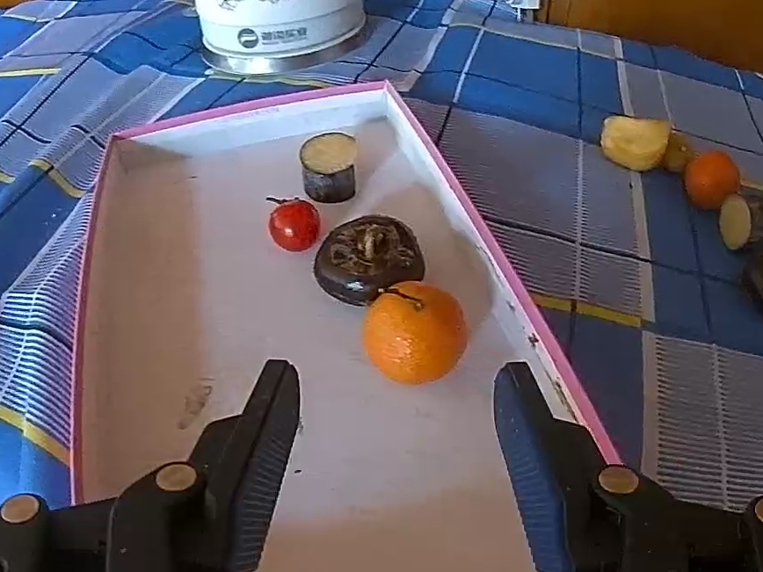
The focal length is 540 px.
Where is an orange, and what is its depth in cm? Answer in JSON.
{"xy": [415, 327], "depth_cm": 20.1}
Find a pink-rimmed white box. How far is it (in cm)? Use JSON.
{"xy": [396, 525], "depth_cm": 17.6}
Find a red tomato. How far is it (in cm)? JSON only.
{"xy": [293, 224], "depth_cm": 26.1}
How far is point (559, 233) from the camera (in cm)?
29.3
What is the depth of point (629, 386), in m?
0.221
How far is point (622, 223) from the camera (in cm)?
30.2
